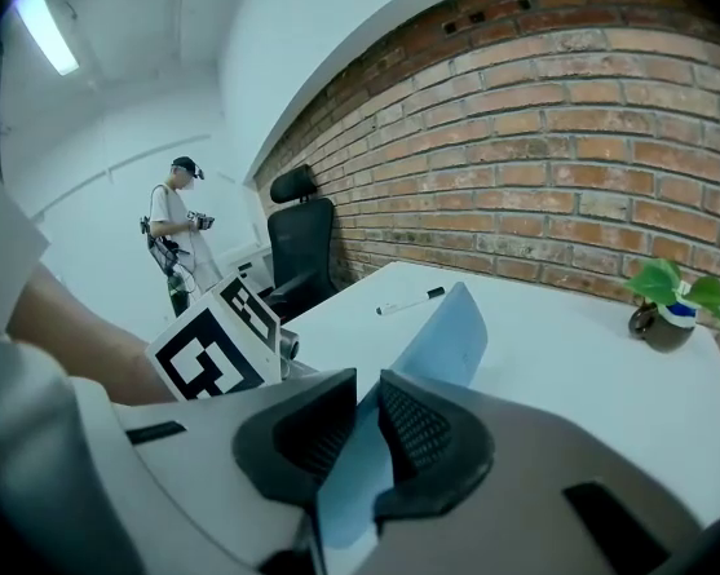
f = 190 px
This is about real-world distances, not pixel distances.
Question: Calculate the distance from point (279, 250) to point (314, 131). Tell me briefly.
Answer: 69.5 cm or so.

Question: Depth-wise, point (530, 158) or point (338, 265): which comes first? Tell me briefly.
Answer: Point (530, 158) is nearer.

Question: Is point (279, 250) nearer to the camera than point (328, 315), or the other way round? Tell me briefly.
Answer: Point (328, 315) is the nearer one.

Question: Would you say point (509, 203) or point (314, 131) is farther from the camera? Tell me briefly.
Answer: I'd go with point (314, 131).

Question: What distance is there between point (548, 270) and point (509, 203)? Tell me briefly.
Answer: Somewhere around 19.2 cm.

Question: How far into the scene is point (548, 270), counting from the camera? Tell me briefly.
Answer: Approximately 35.5 cm.

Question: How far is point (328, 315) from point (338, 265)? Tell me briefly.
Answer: Somewhere around 80.7 cm.

